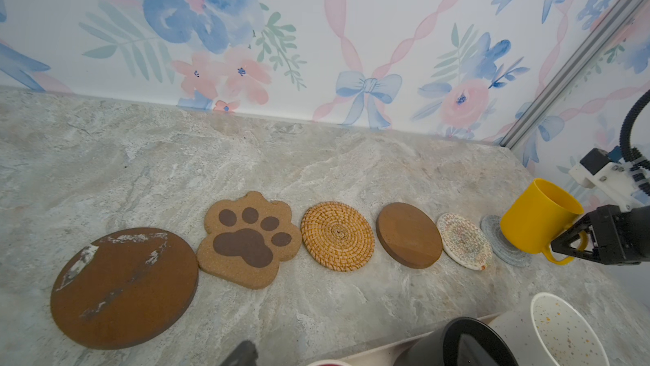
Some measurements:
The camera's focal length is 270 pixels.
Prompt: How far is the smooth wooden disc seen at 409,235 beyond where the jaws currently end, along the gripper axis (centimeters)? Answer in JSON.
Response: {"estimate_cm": 28.7}

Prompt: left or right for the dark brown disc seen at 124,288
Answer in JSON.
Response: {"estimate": "left"}

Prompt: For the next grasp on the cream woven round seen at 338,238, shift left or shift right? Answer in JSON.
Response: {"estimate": "left"}

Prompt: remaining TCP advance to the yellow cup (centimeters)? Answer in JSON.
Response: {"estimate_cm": 29.6}

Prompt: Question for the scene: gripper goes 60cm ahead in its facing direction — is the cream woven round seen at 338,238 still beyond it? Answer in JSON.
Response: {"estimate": false}

